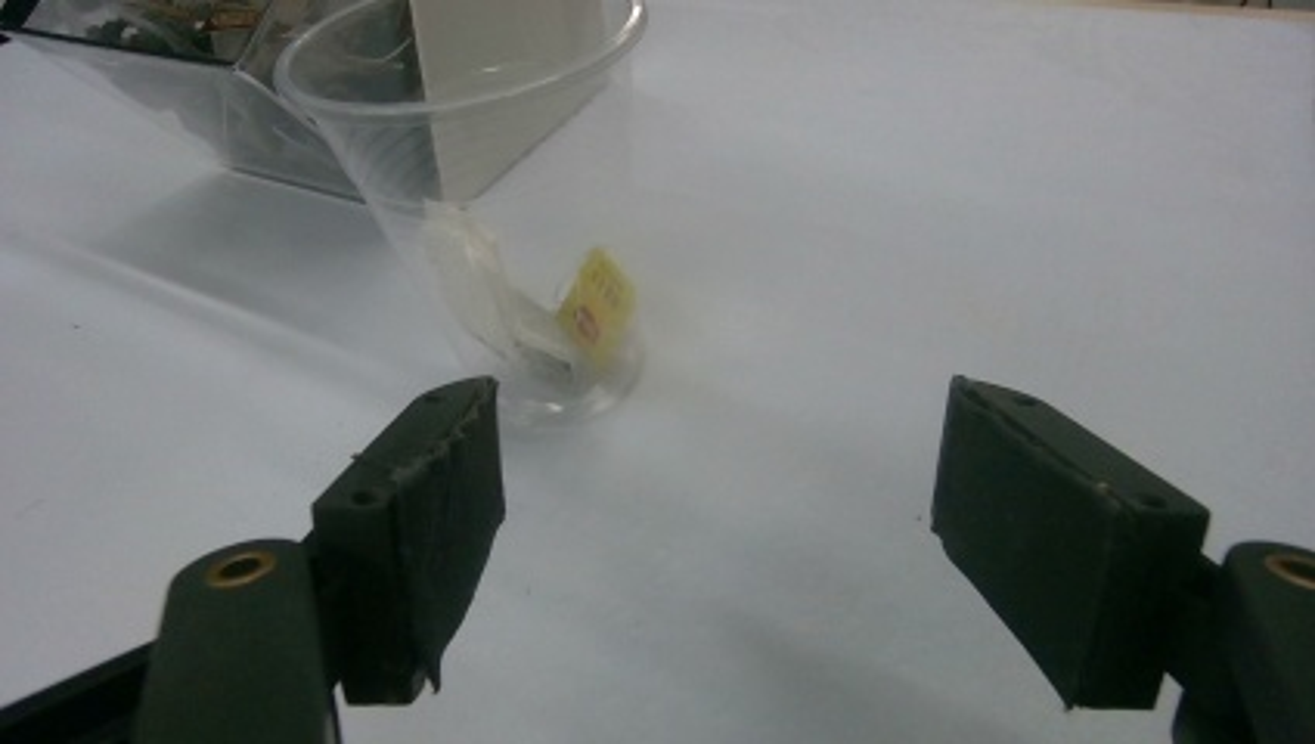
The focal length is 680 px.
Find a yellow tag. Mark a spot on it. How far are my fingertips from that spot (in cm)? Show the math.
Where the fingertips would meet: at (709, 411), depth ≈ 11.2 cm
Yellow tag: at (597, 311), depth ≈ 18.1 cm
Ahead = object depth - fingertip depth = 18.1 - 11.2 = 6.9 cm
Right of the fingertips ≈ -2.5 cm
Down from the fingertips ≈ -2.3 cm
Distance = sqrt(ahead^2 + right^2 + down^2) = sqrt(6.9^2 + (-2.5)^2 + (-2.3)^2) = 7.7 cm
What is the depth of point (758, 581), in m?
0.147
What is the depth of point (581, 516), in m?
0.162
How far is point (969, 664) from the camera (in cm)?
13.2
